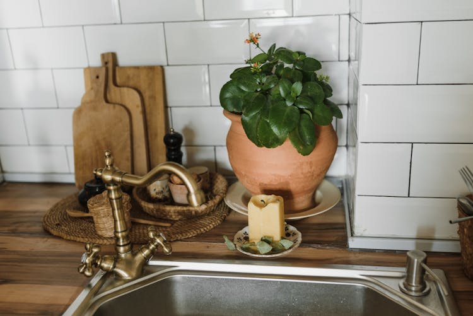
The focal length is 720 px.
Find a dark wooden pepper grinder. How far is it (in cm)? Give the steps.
Location: (173, 146)
Edge pixels: (171, 128), (175, 161)
Apparent size = √((175 − 171)² + (161 − 128)²) = 33 px
Physical size ≈ 7.8 cm
Distance = focal length × physical size ÷ apparent size = 720 × 7.8 ÷ 33 = 170.2 cm
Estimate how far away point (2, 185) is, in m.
1.906
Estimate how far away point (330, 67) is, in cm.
169.6
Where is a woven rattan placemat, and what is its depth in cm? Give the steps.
Location: (137, 230)
Edge pixels: (43, 222), (218, 224)
Apparent size = √((218 − 43)² + (224 − 222)²) = 175 px
Physical size ≈ 39.2 cm
Distance = focal length × physical size ÷ apparent size = 720 × 39.2 ÷ 175 = 161.3 cm
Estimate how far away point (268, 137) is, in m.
1.439
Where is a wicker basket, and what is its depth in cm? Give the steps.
Location: (182, 209)
Edge pixels: (143, 208), (224, 195)
Apparent size = √((224 − 143)² + (208 − 195)²) = 82 px
Physical size ≈ 18.5 cm
Distance = focal length × physical size ÷ apparent size = 720 × 18.5 ÷ 82 = 162.4 cm
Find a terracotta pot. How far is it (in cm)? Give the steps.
Location: (280, 166)
Edge pixels: (228, 153), (324, 176)
Apparent size = √((324 − 228)² + (176 − 153)²) = 99 px
Physical size ≈ 21.3 cm
Distance = focal length × physical size ÷ apparent size = 720 × 21.3 ÷ 99 = 154.9 cm
